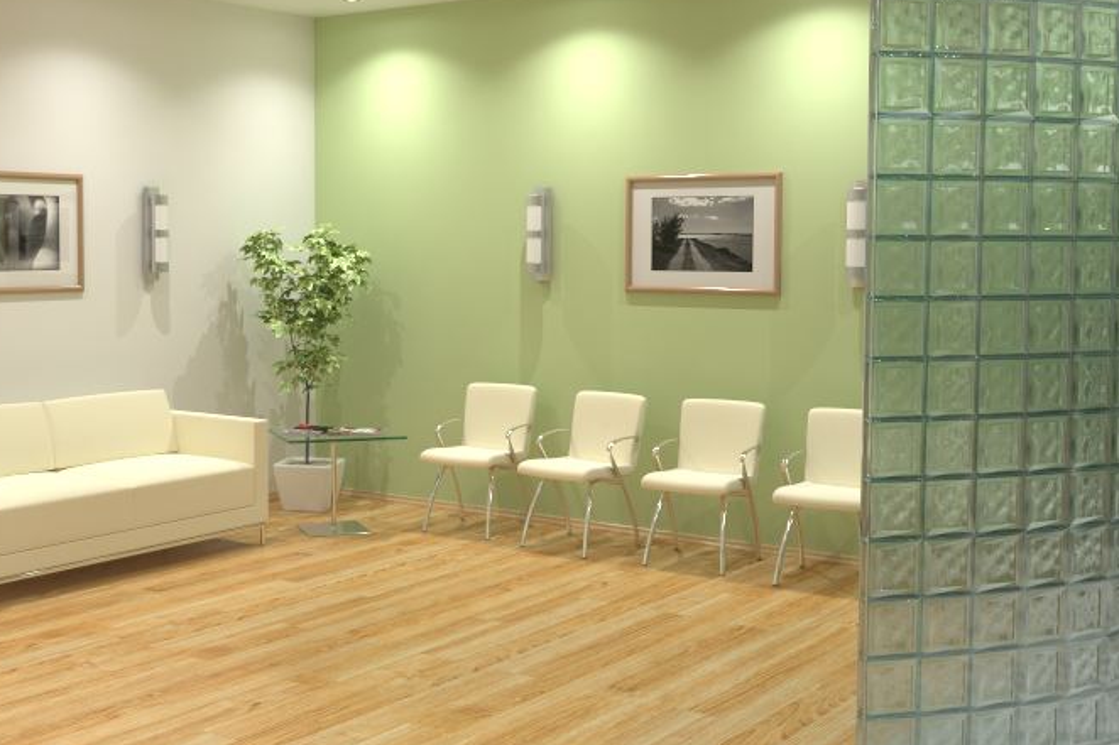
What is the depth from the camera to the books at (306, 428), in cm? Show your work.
Edge pixels: (285, 430), (334, 430)
Real span across the line of sight ≈ 29.9 cm
Span in the image = 334 - 285 = 49 px
Focal length ≈ 1500 px
Distance = focal length * real span / span in the image = 1500 * 29.9 / 49 = 915.3 cm
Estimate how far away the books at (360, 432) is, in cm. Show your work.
Edge pixels: (326, 431), (387, 431)
Real span across the line of sight ≈ 37.3 cm
Span in the image = 387 - 326 = 61 px
Distance = focal length * real span / span in the image = 1500 * 37.3 / 61 = 917.2 cm
